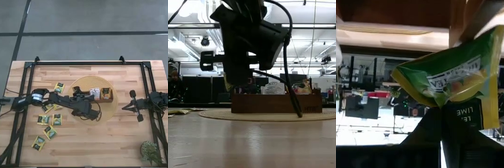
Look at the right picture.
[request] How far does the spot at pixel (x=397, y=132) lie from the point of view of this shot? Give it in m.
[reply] 3.687 m
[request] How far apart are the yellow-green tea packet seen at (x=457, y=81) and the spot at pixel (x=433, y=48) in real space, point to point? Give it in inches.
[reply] 10.0 in
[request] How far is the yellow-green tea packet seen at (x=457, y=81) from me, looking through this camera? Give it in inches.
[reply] 3.9 in
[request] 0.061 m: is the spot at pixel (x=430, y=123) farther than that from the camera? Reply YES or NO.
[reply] YES
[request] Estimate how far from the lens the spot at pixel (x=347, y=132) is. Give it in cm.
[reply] 391.6 cm
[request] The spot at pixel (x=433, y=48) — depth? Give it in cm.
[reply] 34.2 cm
